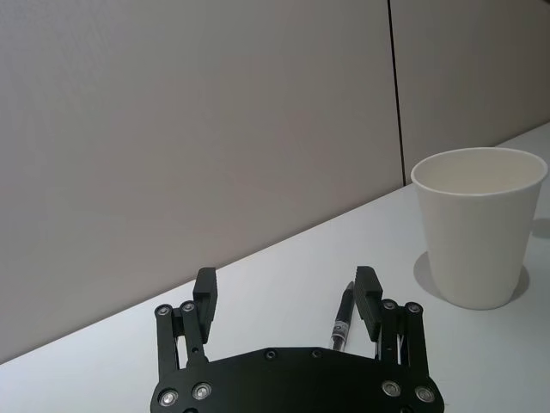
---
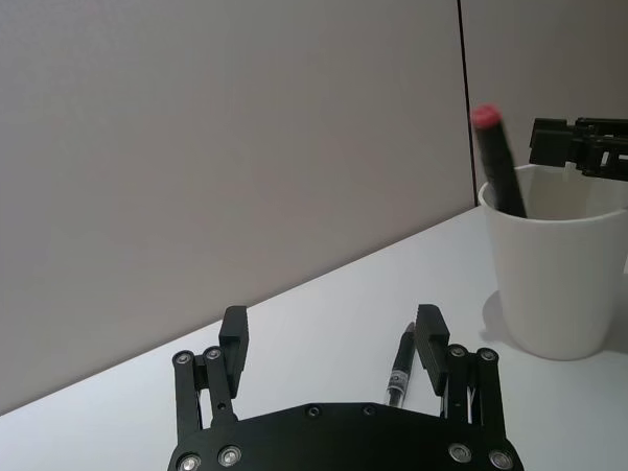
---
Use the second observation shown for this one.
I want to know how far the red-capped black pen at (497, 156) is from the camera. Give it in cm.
23
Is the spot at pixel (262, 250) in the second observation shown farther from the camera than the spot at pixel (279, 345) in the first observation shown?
yes
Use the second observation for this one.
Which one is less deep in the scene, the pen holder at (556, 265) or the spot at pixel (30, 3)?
pen holder at (556, 265)
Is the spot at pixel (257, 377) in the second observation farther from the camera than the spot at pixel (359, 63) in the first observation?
no
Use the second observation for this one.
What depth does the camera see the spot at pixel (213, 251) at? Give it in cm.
40
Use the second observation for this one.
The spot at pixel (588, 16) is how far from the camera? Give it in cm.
48
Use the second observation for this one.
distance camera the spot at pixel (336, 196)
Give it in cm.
43
